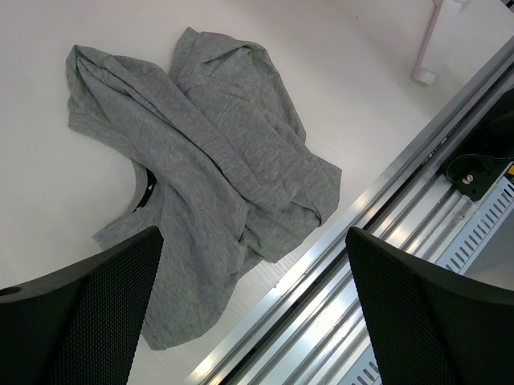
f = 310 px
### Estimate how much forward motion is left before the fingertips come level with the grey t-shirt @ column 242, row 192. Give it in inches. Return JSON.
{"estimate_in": 5.0}

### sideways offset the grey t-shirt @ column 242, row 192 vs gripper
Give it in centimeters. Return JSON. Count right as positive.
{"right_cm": -1.5}

